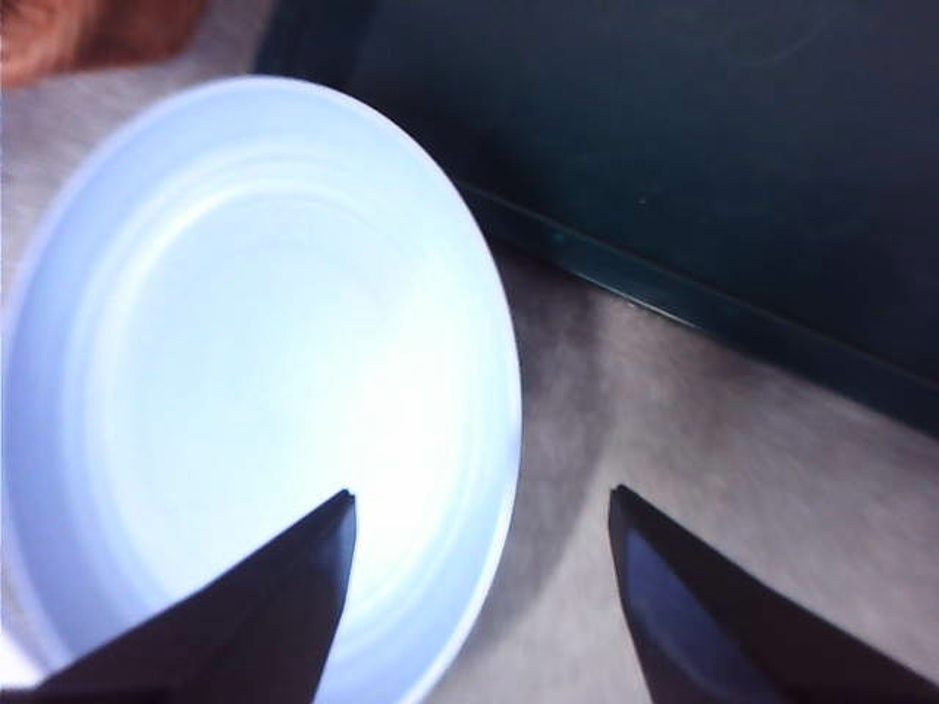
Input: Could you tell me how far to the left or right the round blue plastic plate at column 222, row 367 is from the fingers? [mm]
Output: left by 90mm
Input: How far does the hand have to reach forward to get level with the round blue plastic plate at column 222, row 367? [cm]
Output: 10.6cm
